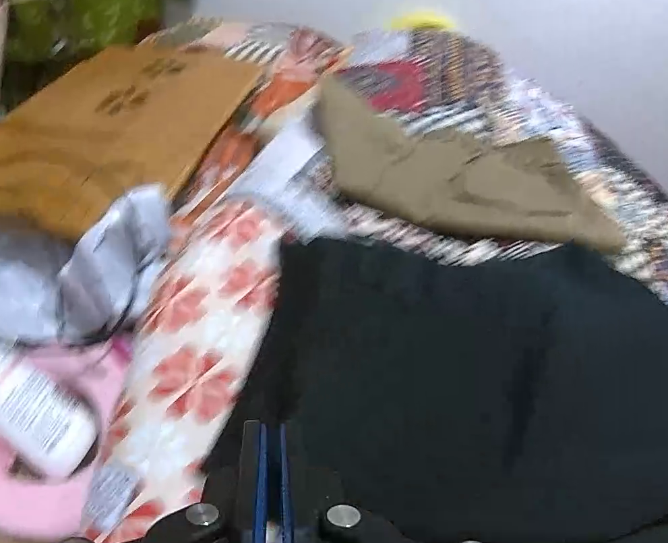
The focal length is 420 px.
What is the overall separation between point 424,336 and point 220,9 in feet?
5.307

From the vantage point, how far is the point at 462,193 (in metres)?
0.377

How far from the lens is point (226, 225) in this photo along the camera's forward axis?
266mm

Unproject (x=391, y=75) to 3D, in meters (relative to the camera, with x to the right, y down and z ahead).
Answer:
(0.101, -0.323, 0.626)

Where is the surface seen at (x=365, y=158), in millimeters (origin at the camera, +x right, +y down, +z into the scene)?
(30, -105, 376)

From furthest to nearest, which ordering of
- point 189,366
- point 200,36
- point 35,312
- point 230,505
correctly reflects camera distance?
point 200,36 > point 35,312 > point 189,366 > point 230,505

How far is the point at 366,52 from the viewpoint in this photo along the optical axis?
0.721 metres

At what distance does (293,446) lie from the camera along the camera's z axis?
0.329 ft

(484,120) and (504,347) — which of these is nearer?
(504,347)

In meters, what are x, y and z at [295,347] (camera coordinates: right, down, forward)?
(-0.019, 0.037, 0.200)

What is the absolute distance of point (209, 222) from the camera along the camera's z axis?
271 millimetres

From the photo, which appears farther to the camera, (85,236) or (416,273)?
(85,236)

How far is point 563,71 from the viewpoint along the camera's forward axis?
1.317 meters

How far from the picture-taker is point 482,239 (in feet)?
1.157

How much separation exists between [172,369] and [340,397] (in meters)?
0.081

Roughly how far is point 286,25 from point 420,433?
1.014m

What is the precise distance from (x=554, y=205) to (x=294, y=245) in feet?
0.915

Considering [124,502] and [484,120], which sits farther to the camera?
[484,120]

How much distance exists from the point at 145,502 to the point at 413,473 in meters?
0.112

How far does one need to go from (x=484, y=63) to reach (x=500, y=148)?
0.337 m

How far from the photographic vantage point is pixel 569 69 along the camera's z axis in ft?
4.280

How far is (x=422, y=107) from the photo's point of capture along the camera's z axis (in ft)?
1.818

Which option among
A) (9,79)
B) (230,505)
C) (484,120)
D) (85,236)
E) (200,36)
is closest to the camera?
(230,505)
